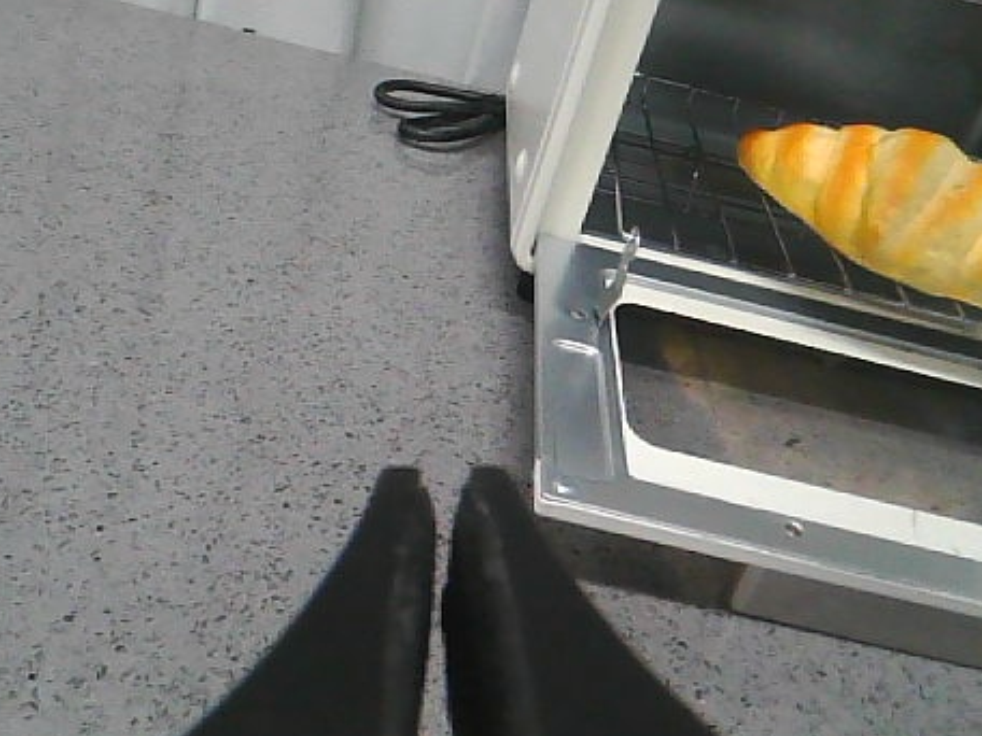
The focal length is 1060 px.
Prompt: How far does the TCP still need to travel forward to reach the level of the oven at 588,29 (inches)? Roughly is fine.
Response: 12 in.

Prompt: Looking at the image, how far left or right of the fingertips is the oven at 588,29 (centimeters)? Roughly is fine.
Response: 6 cm to the right.

